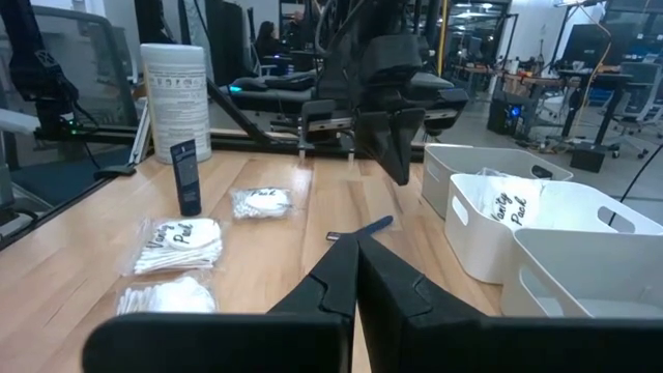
Question: From the camera's view, is it false that the small dark tube near [182, 150] is to the right of the gripper?
Answer: yes

Question: With the gripper at the image centre, which of its sides is less likely to bump the small dark tube near [182, 150], left or right?
Answer: right

